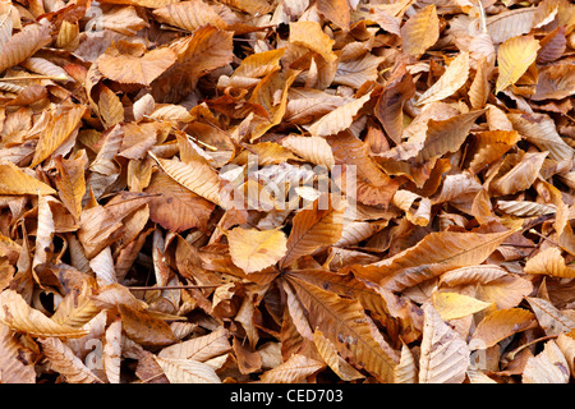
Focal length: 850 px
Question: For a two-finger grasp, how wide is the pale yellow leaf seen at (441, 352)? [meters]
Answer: around 0.044 m

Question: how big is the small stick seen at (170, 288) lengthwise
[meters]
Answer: around 0.088 m

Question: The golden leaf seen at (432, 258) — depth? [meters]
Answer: around 0.835 m

